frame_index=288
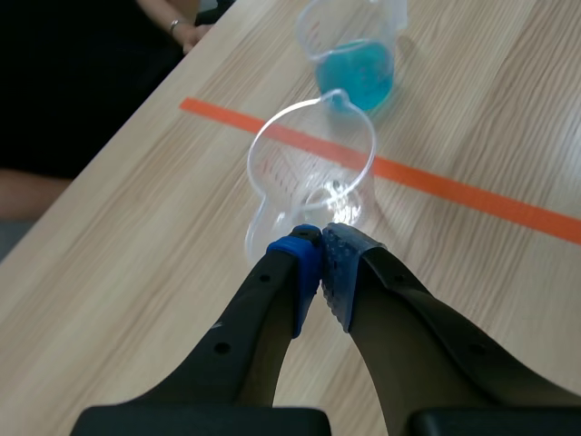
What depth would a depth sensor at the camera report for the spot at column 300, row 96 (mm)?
Roughly 406 mm
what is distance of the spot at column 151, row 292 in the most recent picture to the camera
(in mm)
Roughly 337 mm
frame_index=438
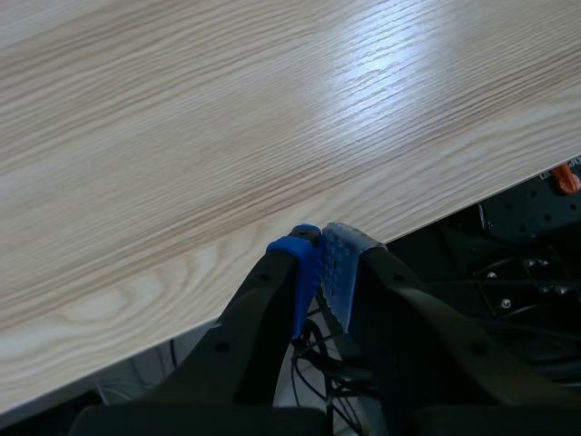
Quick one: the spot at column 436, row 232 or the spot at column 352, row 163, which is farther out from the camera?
The spot at column 436, row 232
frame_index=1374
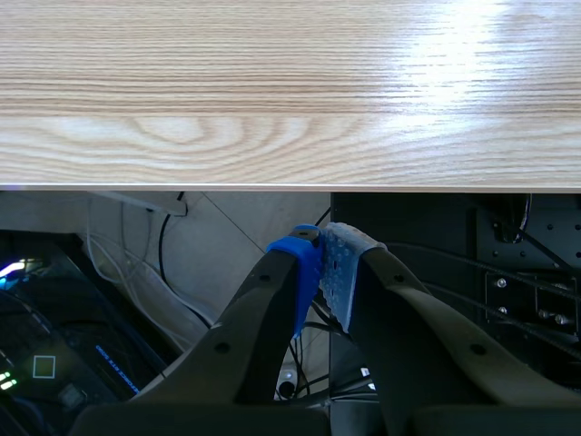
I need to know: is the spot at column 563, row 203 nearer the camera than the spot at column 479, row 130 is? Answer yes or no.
No
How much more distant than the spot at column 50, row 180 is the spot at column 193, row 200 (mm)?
Roughly 743 mm
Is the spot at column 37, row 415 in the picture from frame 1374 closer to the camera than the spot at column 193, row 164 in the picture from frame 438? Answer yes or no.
No
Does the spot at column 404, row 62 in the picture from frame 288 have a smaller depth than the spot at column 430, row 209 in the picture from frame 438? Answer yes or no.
No
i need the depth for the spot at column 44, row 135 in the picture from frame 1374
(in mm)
Roughly 181 mm
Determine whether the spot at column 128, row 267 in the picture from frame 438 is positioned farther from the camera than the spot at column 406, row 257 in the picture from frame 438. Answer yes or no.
No
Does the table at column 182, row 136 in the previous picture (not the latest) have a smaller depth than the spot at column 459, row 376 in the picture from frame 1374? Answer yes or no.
No
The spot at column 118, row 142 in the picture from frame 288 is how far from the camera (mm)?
Roughly 461 mm
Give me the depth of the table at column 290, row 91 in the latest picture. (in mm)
Roughly 179 mm
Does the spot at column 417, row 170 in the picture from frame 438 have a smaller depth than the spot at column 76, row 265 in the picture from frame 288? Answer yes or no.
Yes
